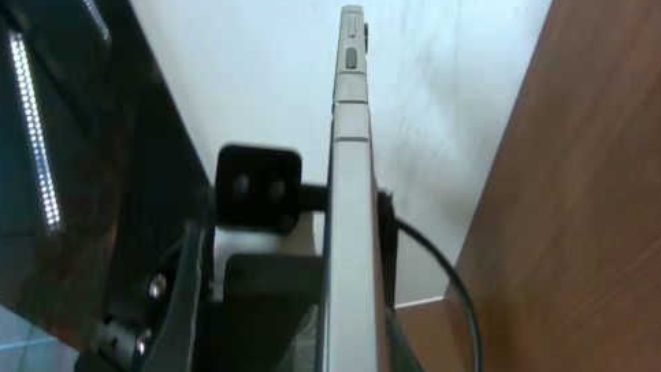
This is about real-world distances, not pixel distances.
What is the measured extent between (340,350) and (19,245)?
6.688 ft

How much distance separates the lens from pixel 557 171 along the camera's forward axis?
445 millimetres

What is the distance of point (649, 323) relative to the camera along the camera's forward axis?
342 mm

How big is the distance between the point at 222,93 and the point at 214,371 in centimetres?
33.9

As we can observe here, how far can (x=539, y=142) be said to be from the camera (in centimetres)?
47.1

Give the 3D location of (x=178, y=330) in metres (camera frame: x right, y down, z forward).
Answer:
(-0.041, 0.039, 0.127)

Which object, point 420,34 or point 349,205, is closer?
point 349,205

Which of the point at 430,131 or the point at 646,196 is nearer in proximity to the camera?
the point at 646,196

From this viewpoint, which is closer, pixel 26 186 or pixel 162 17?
pixel 162 17

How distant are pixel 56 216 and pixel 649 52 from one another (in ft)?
6.461

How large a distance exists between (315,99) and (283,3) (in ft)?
0.388

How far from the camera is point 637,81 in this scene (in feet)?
1.036

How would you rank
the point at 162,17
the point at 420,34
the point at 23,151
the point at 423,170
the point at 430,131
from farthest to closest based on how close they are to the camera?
the point at 23,151 → the point at 423,170 → the point at 430,131 → the point at 420,34 → the point at 162,17

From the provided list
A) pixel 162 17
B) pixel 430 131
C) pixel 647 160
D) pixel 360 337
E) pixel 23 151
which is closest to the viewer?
pixel 360 337

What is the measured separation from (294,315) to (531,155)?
1.310ft

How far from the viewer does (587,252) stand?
0.414m

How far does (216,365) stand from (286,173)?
0.098 meters

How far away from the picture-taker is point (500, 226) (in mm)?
611

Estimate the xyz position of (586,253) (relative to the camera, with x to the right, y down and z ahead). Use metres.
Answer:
(0.247, 0.065, 0.414)

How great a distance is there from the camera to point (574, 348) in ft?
1.515

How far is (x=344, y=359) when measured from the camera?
6.4 centimetres

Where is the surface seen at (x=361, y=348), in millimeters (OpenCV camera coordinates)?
(5, 23, 65)

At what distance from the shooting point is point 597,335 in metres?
0.416
